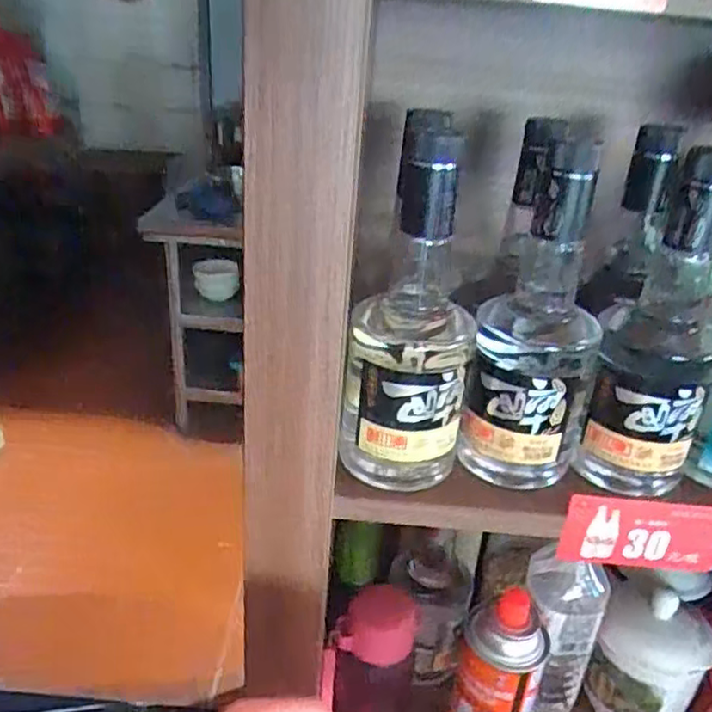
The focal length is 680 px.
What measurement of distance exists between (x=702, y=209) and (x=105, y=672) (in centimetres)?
196.2

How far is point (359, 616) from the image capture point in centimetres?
59.4

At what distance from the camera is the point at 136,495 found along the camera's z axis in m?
2.103

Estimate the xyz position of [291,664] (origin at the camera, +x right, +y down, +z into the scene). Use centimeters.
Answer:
(-4.7, 22.3, 48.9)

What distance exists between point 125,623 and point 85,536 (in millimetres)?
293

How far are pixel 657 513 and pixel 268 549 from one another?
256 mm

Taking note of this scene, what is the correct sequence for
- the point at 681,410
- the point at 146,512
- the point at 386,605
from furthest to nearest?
the point at 146,512 > the point at 386,605 > the point at 681,410

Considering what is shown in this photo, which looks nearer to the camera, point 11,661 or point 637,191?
point 637,191

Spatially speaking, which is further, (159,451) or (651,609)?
(159,451)

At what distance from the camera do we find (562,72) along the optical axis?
50.2cm

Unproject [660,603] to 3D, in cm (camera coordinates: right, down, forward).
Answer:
(27.2, 22.1, 60.4)

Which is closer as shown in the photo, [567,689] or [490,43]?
[490,43]

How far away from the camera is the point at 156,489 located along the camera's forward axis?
2.111 meters

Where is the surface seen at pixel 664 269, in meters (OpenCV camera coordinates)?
(0.200, -0.056, 0.440)

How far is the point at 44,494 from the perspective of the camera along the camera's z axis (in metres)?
2.134

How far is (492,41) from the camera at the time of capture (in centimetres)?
44.0

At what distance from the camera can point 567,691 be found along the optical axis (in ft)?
2.043

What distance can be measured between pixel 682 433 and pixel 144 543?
71.79 inches

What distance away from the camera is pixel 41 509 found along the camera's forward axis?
208.8 cm

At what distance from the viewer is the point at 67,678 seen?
1.835 m

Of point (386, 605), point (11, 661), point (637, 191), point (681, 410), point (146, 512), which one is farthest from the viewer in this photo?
point (146, 512)

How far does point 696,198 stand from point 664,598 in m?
0.377

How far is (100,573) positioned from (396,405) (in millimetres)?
1781
